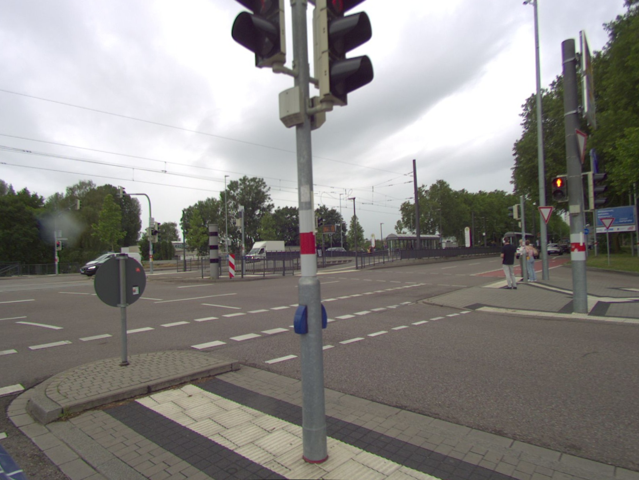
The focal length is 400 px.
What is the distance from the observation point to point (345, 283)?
17.4 metres

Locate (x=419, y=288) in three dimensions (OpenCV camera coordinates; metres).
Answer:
(3.71, 1.76, 15.14)

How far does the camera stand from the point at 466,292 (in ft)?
43.1

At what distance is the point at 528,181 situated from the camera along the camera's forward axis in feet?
144

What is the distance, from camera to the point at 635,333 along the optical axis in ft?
23.5

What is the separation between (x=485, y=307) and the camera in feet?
34.0

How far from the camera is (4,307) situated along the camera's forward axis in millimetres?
10408

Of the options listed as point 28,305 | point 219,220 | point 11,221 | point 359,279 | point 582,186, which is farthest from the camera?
point 219,220

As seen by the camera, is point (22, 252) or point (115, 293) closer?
point (115, 293)

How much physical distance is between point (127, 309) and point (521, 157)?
4338 centimetres

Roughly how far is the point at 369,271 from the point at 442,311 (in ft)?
54.1

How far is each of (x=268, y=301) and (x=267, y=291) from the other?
2.90 meters

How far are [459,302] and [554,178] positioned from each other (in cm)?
374

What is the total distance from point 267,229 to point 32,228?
36508mm

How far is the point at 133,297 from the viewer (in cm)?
1256

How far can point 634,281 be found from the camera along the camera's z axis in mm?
18184

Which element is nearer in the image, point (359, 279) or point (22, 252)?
point (359, 279)

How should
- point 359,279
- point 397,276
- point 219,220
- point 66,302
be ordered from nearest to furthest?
point 66,302 → point 359,279 → point 397,276 → point 219,220

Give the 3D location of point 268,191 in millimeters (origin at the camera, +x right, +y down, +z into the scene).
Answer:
(-10113, -9312, 77442)

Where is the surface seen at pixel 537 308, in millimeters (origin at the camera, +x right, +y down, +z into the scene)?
(5455, 1677, 10329)

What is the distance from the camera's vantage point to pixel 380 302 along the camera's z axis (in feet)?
36.6

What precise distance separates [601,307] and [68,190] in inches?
2969

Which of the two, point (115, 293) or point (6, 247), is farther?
point (6, 247)
